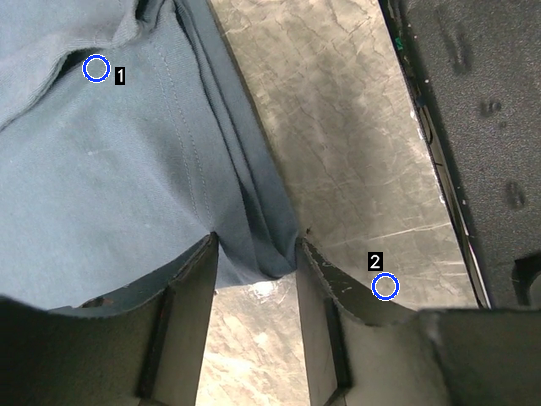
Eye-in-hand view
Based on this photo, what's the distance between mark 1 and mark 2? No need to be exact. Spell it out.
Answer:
One hundred sixty-one millimetres.
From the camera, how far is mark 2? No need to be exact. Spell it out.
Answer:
One hundred forty-five millimetres.
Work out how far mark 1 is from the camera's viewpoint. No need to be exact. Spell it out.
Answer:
One hundred forty-seven millimetres.
